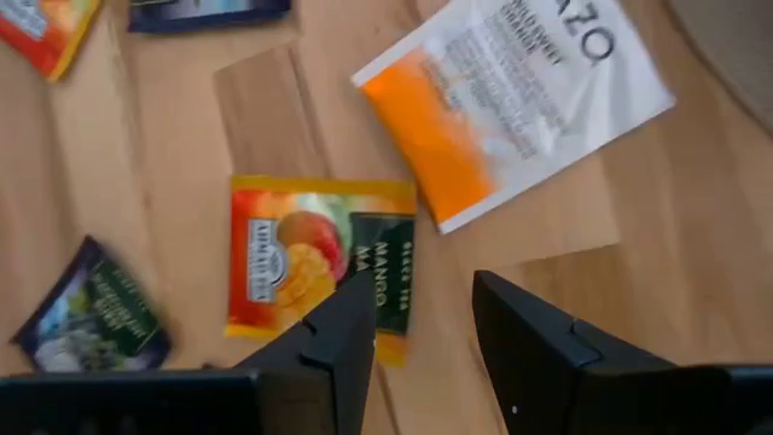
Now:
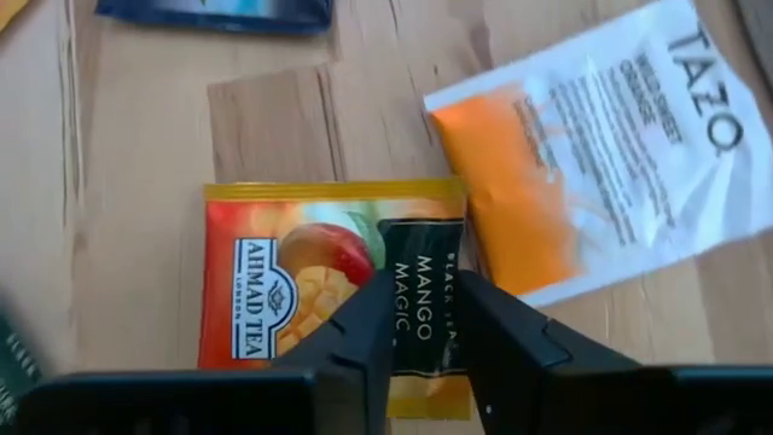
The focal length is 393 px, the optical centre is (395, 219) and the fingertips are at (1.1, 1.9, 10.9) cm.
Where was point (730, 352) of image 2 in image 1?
[631, 229]
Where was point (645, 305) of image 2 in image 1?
[555, 202]
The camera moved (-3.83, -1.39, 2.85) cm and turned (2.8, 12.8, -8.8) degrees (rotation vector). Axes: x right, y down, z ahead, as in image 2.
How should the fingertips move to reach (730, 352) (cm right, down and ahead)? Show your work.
In image 1: (631, 229)
Lens distortion: small
Corrected for the turn = (631, 229) rotated by (-2.8, -12.8, 8.8) degrees = (520, 273)
Disparity in x = 520 - 730 = -210 px
Pixels from centre = 520 - 395 = 125 px
Depth = (focal length * move right - pixels from centre * move ahead) / disparity = (393 * (-3.83) - 125 * 2.85) / (-210) = (-1505.19 - 356.25) / (-210) = -1861.44 / (-210) = 8.9 cm
Right of the camera = (x - centre x) * depth / focal length = (730 - 395) * 8.9 / 393 = 7.6 cm
Down from the camera = (y - centre y) * depth / focal length = (352 - 219) * 8.9 / 393 = 3.0 cm
Offset = (right, down, depth) - fingertips = (7.6, 3.0, 8.9) - (1.1, 1.9, 10.9) = (6.5, 1.1, -2.0) cm
Is that point where the fingertips would close? no
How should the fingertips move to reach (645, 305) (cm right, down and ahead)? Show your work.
In image 1: (555, 202)
Lens distortion: small
Corrected for the turn = (555, 202) rotated by (-2.8, -12.8, 8.8) degrees = (459, 238)
Disparity in x = 459 - 645 = -186 px
Pixels from centre = 459 - 395 = 64 px
Depth = (focal length * move right - pixels from centre * move ahead) / disparity = (393 * (-3.83) - 64 * 2.85) / (-186) = (-1505.19 - 182.4) / (-186) = -1687.59 / (-186) = 9.1 cm
Right of the camera = (x - centre x) * depth / focal length = (645 - 395) * 9.1 / 393 = 5.8 cm
Down from the camera = (y - centre y) * depth / focal length = (305 - 219) * 9.1 / 393 = 2.0 cm
Offset = (right, down, depth) - fingertips = (5.8, 2.0, 9.1) - (1.1, 1.9, 10.9) = (4.7, 0.1, -1.8) cm
Is that point where the fingertips would close? maybe
